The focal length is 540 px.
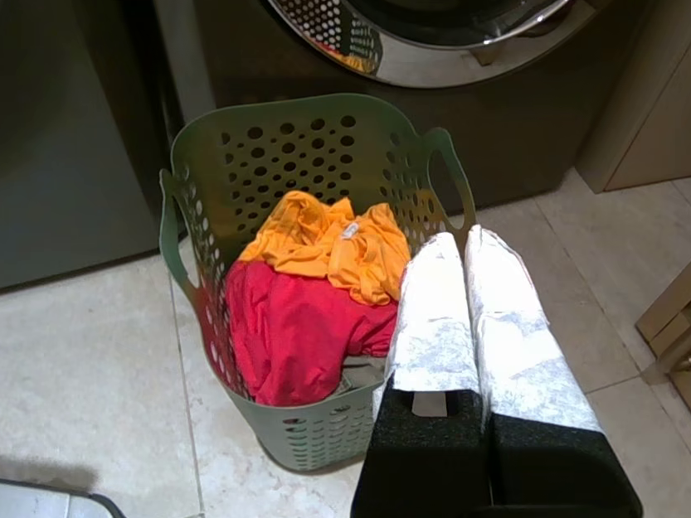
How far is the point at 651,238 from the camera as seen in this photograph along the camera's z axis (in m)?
0.968

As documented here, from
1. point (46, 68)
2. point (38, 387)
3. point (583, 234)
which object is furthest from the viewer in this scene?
point (583, 234)

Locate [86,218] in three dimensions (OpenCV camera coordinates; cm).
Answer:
(-35.6, -5.6, 79.9)

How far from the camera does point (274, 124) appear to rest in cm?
68.8

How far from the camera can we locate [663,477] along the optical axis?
70.7 cm

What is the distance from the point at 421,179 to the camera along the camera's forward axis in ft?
2.113

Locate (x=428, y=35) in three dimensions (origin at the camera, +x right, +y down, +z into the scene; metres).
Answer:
(0.104, -0.279, 0.663)

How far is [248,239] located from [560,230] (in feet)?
1.878

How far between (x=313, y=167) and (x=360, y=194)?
8.2cm

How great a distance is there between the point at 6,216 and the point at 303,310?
41.0 centimetres

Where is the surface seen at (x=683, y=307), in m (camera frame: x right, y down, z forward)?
(0.495, 0.072, 0.725)

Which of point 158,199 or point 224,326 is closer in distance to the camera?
point 224,326

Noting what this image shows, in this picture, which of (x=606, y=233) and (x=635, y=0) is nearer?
(x=635, y=0)

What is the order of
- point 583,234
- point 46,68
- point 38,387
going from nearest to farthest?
point 46,68, point 38,387, point 583,234

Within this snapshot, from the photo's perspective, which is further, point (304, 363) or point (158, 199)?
point (158, 199)

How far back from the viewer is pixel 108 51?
0.643 metres

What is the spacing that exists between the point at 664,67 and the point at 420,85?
1.385 feet

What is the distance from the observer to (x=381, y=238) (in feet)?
2.346

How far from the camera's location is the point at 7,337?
82.0 cm

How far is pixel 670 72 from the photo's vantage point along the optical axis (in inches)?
31.20

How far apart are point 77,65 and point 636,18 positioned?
731 mm

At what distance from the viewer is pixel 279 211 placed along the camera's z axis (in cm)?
76.7

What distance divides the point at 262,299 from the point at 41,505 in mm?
312
